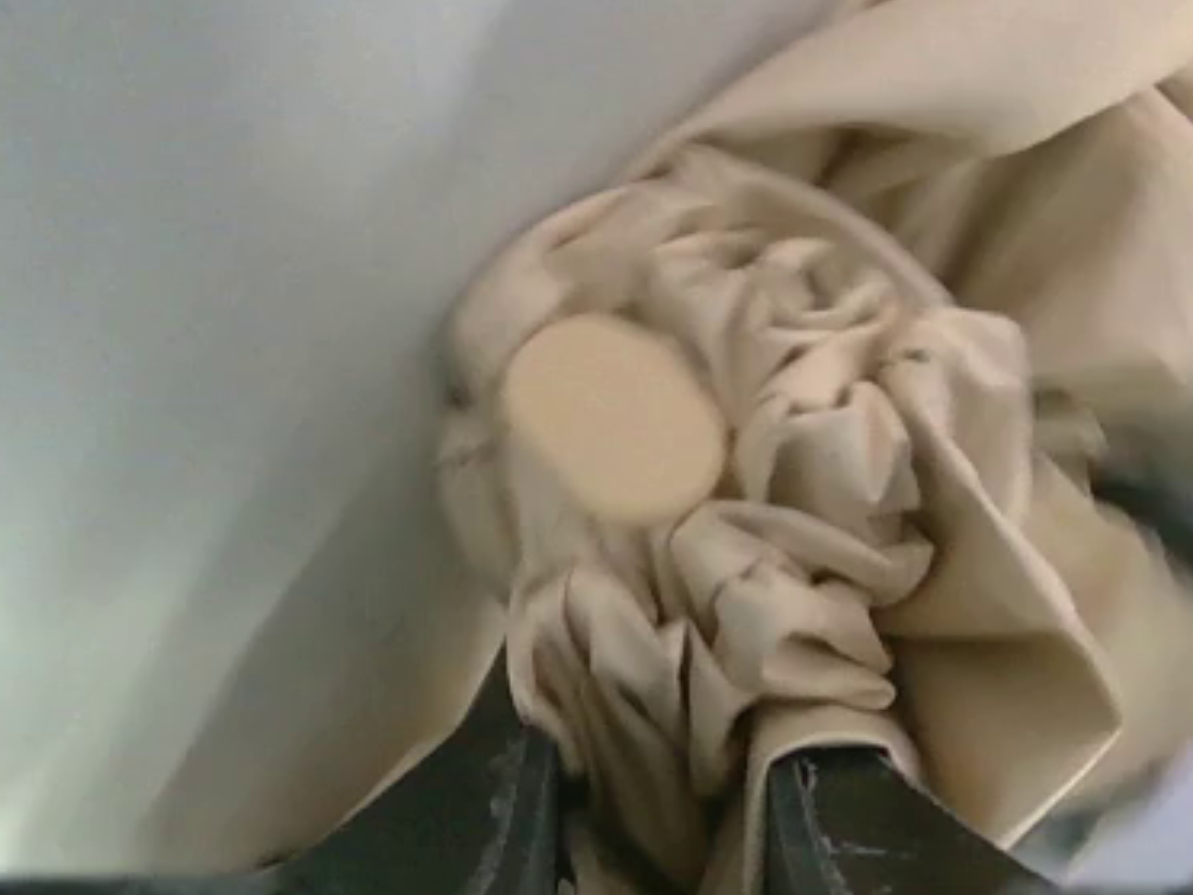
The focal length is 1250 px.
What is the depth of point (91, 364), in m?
0.087
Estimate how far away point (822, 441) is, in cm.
12.0
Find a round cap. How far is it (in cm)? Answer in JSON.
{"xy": [610, 421], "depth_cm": 12.0}
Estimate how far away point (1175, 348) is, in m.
0.150
